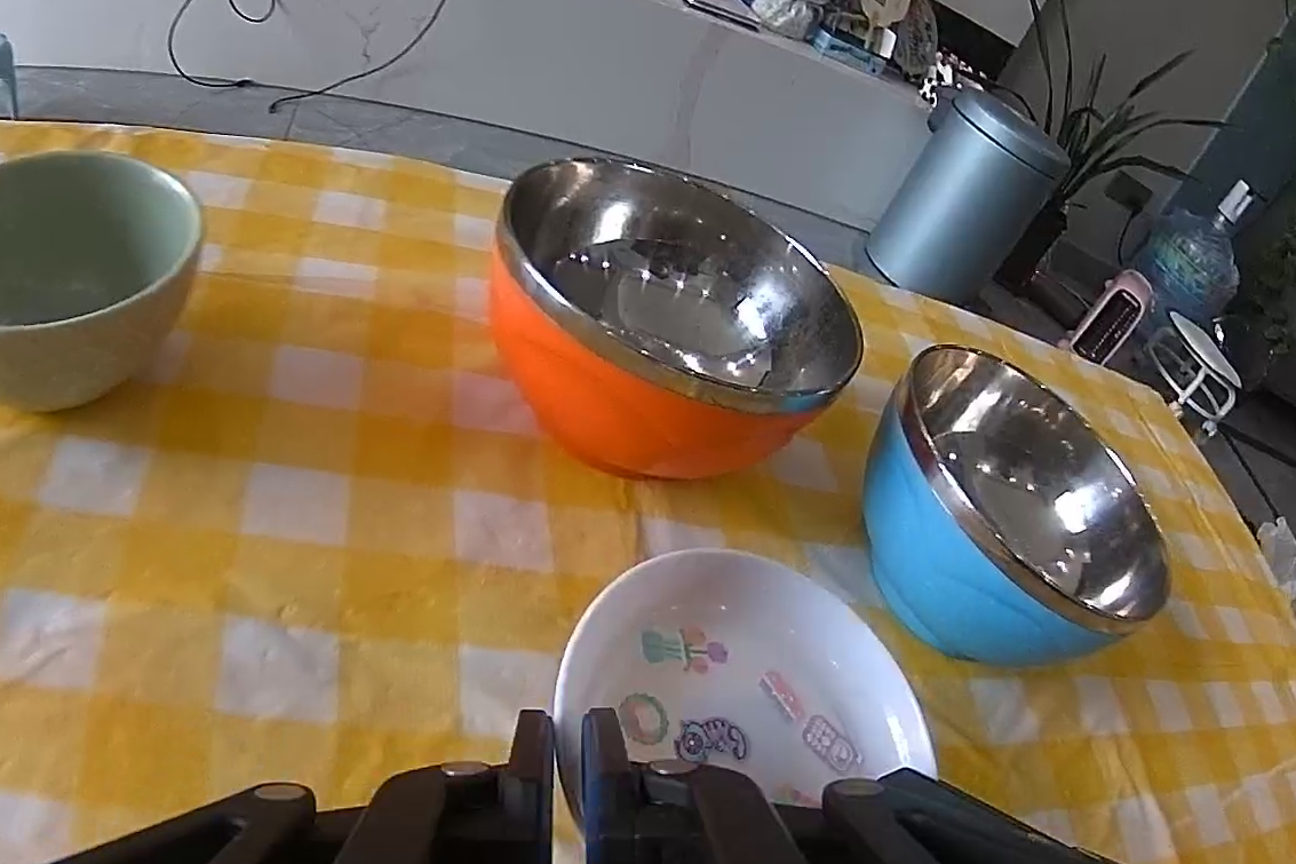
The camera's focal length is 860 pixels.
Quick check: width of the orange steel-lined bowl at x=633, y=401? ~11.0 cm
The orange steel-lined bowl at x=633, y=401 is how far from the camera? ~23.9 cm
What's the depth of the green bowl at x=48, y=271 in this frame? ~24.0 cm
